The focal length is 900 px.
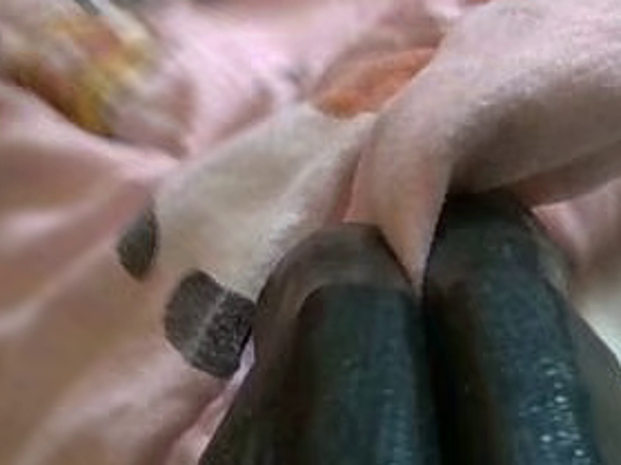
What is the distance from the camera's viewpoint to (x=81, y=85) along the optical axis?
30.2cm

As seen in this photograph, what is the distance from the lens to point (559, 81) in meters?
0.083

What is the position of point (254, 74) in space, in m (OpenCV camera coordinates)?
(-0.020, -0.055, 0.311)

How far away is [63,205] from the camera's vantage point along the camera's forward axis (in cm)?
27.0

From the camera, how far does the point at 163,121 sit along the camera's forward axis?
29.5cm

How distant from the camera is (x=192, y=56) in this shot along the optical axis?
319 mm

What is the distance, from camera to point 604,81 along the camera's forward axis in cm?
8.4

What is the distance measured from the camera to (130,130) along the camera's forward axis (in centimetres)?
29.6

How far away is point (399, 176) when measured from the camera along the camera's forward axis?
8.0 cm

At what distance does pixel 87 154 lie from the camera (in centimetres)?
28.7
